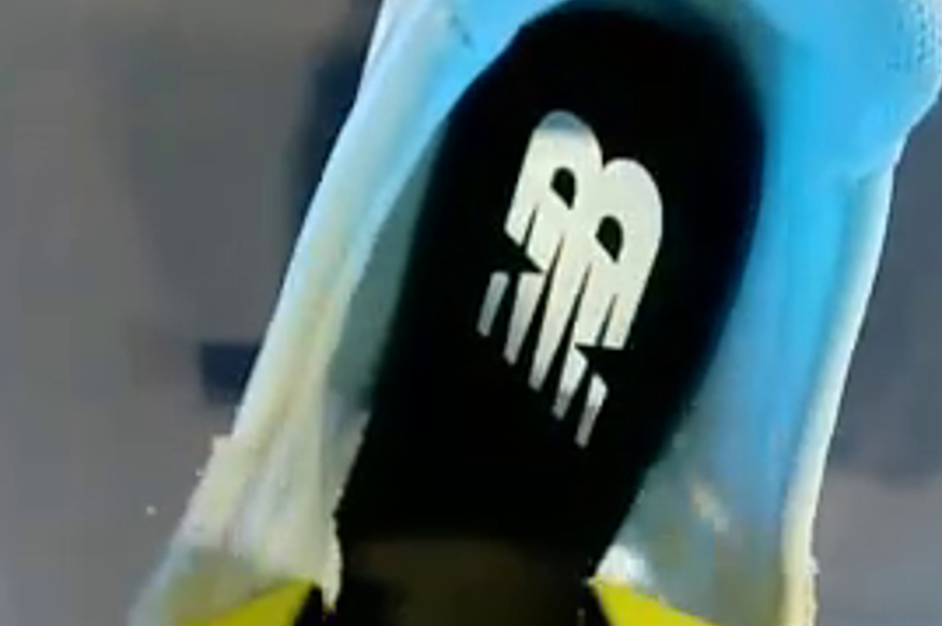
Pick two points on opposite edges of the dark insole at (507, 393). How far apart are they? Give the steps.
Actual span: about 5.8 cm
Edge pixels: (382, 355), (667, 443)
Span in the image = sqrt((667 - 382)^2 + (443 - 355)^2) = 298 px
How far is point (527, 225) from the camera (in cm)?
13.3
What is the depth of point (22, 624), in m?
0.195
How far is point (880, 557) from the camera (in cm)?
20.5
